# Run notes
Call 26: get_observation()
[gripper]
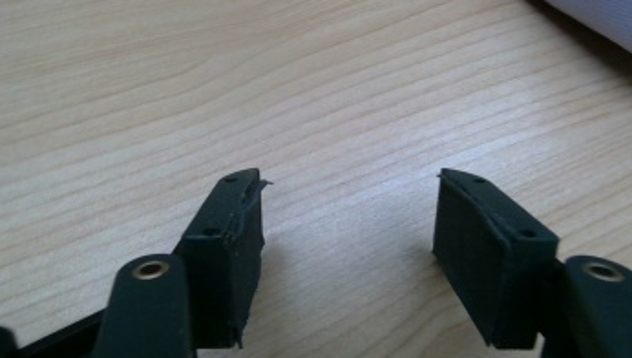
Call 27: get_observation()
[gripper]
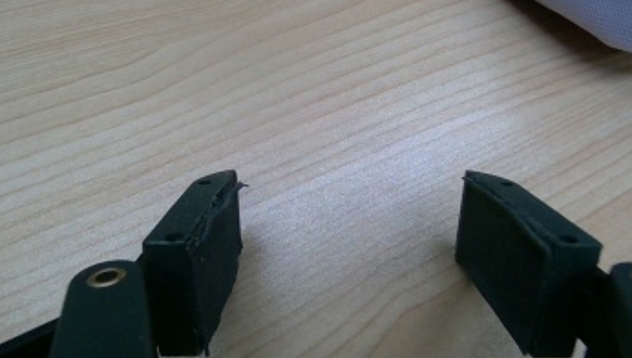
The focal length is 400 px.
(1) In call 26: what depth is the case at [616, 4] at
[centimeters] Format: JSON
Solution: {"value_cm": 14.0}
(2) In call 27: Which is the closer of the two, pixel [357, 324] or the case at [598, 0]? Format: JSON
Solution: {"value": "pixel [357, 324]"}
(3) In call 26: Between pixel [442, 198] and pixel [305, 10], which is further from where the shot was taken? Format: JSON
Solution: {"value": "pixel [305, 10]"}
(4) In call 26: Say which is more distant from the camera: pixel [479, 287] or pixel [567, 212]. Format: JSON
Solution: {"value": "pixel [567, 212]"}
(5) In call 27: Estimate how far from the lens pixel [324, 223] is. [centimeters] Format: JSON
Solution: {"value_cm": 11.4}
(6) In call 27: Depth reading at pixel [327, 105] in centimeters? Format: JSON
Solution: {"value_cm": 13.6}
